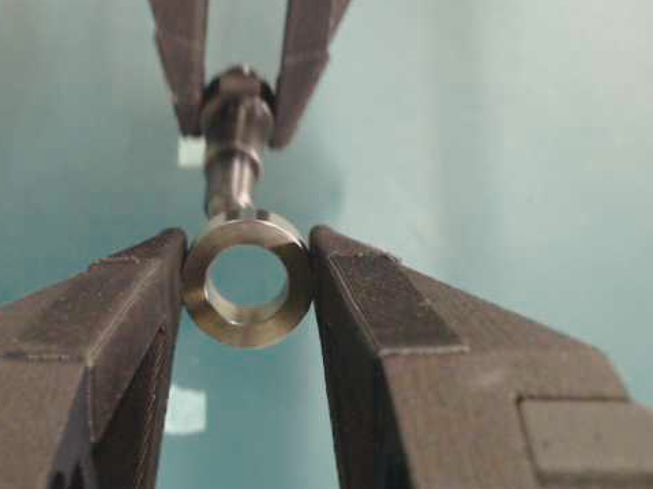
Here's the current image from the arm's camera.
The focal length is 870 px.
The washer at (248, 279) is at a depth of 260 millimeters.
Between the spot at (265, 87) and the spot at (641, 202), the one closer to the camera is the spot at (265, 87).
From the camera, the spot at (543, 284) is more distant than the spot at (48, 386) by 200 millimeters.
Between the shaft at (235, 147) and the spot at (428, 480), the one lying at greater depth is the shaft at (235, 147).
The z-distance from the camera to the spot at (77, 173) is 268 millimeters.
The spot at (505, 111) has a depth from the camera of 303 millimeters.
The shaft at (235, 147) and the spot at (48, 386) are 108 millimeters apart.
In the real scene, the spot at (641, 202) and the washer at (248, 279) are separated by 136 millimeters, point to point.
